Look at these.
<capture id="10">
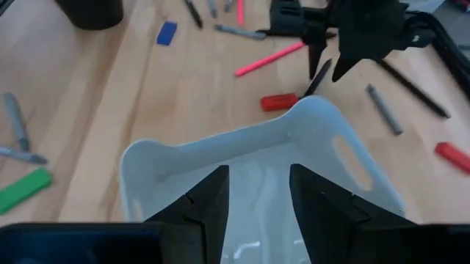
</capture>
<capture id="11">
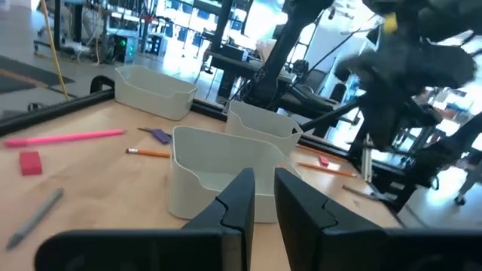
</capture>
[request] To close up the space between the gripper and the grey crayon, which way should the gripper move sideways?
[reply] left
